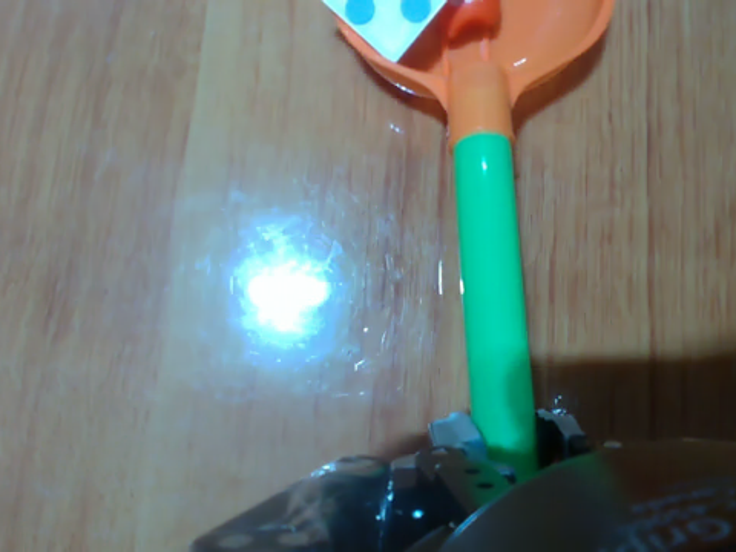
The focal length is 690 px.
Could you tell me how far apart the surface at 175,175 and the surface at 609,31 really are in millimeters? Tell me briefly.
180 millimetres or so.
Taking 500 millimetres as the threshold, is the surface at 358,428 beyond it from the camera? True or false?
false
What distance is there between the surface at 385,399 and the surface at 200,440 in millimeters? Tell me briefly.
72 millimetres or so.
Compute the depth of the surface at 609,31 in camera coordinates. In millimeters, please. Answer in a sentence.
It's about 273 millimetres away.
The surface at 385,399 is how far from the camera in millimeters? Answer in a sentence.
The surface at 385,399 sits about 263 millimetres away.
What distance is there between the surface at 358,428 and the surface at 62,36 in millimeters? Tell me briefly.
Approximately 195 millimetres.
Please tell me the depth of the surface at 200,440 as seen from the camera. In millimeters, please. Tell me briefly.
Roughly 265 millimetres.
